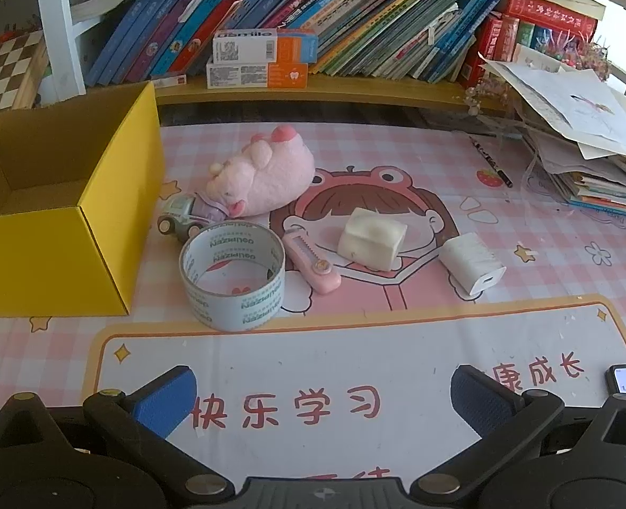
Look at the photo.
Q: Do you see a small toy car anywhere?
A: Yes.
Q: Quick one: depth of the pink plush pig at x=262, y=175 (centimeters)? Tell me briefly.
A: Maybe 36.3 centimeters.
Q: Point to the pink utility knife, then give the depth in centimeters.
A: x=311, y=261, 34.2 centimeters
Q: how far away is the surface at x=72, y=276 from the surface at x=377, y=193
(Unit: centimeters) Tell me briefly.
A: Looks like 32.3 centimeters.
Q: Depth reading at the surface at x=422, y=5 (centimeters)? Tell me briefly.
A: Depth: 50.8 centimeters.
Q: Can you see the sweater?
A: No.
